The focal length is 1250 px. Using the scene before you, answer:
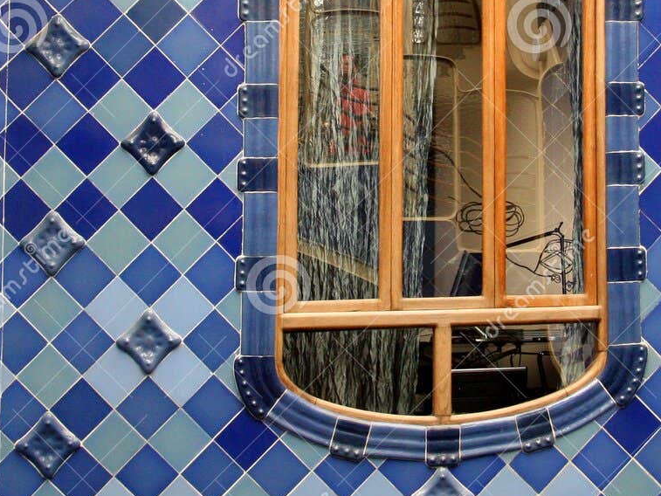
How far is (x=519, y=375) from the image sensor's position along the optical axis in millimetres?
4231

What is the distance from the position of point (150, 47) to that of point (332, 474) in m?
1.54

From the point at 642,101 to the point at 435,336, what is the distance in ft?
3.49

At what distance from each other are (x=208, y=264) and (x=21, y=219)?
63cm

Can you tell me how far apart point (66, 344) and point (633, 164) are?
1978 millimetres

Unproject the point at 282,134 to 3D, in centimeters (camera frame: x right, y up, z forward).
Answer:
(-16, 38, 419)

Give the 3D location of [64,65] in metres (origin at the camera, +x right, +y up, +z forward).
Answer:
(-0.88, 0.60, 4.16)

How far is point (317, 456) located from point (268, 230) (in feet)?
2.49

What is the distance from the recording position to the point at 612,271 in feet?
13.7

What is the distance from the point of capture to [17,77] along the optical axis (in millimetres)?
4173

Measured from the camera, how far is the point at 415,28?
425 centimetres

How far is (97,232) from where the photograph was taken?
4.18m

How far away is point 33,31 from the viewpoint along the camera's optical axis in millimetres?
4164

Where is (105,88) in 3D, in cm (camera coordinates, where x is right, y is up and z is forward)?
(-75, 53, 417)

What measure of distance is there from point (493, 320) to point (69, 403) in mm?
1427

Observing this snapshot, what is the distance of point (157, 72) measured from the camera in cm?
417

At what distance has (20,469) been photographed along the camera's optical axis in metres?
4.18

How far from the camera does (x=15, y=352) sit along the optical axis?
417 cm
